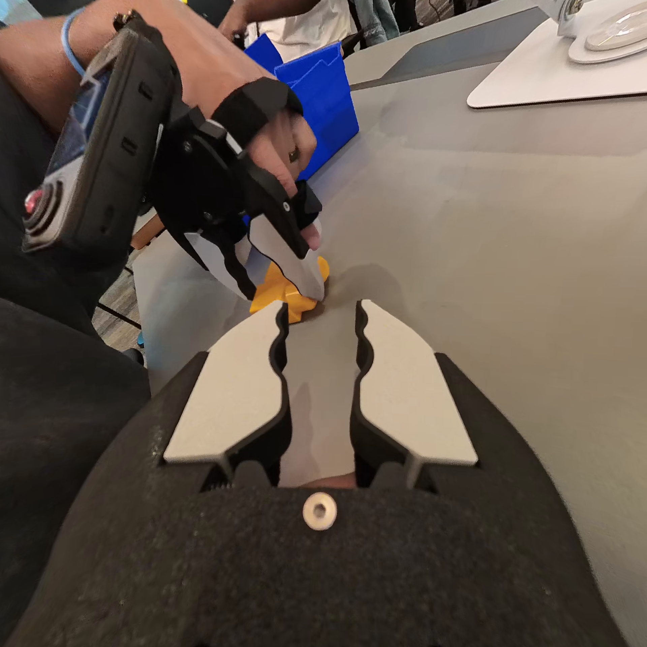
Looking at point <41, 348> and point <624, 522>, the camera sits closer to point <624, 522>.
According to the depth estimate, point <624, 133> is 19.7 centimeters from the camera.
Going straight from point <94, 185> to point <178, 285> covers 36.6 centimeters.
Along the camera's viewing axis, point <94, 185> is 10.9 centimeters out.
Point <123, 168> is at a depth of 11.7 centimeters.
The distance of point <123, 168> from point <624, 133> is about 32.3 centimeters.
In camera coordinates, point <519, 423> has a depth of 13.9 centimeters.
